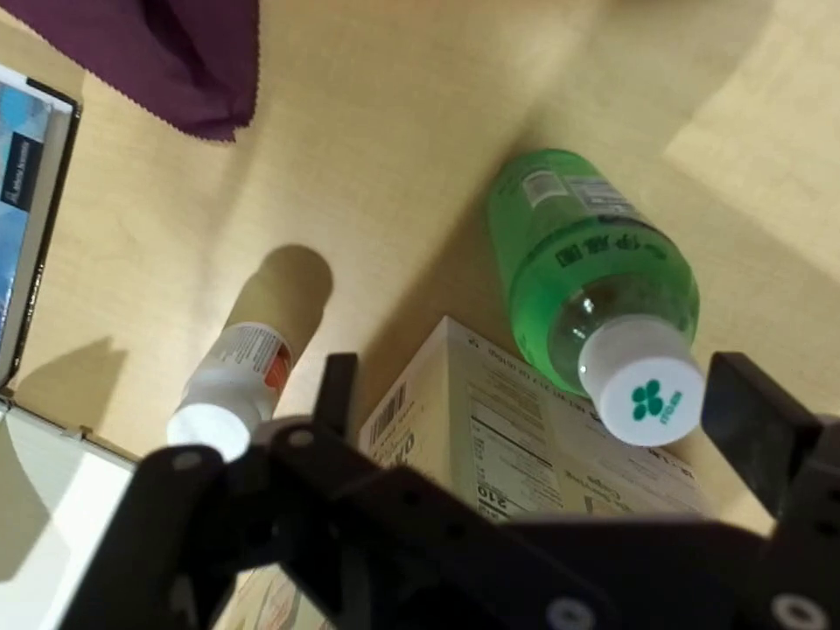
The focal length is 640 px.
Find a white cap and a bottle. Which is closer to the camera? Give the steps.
White cap: pixel (640, 370), depth ≈ 19.3 cm
Bottle: pixel (597, 272), depth ≈ 22.5 cm
Compare the depths: 19.3 < 22.5
Answer: white cap
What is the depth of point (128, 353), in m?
0.421
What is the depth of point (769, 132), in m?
0.343
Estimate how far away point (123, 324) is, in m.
0.412
